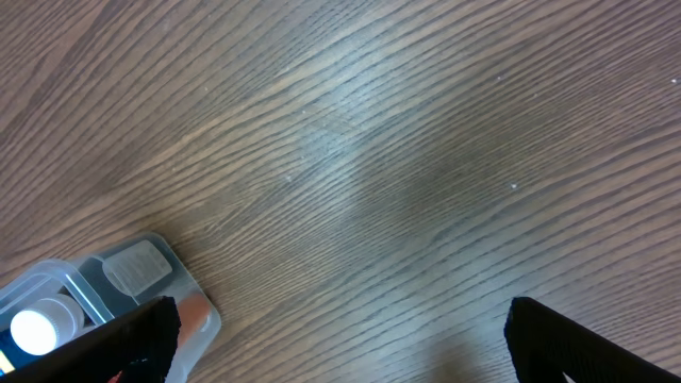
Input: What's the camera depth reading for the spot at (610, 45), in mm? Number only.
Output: 224
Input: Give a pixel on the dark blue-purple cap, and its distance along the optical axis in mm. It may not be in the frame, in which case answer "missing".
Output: missing
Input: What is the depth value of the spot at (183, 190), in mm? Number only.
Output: 297
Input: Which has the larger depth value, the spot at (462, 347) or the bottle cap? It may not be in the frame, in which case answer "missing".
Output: spot at (462, 347)
